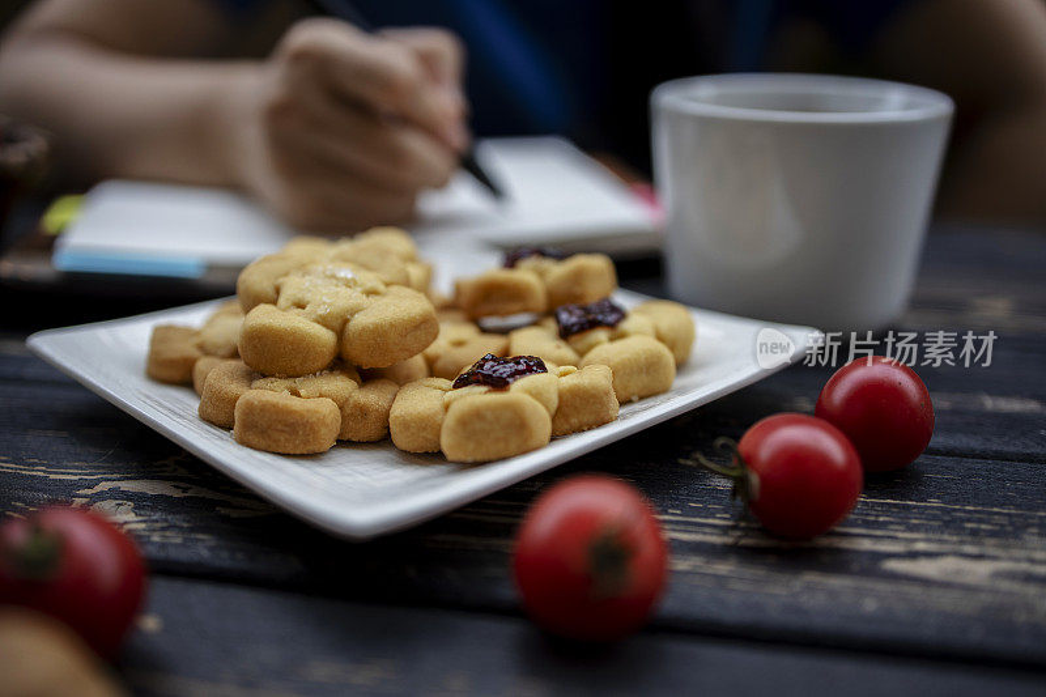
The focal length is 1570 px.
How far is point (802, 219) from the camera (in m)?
0.45
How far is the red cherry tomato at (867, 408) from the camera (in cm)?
36.9
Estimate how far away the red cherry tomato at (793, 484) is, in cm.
33.7
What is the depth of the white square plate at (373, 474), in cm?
35.2
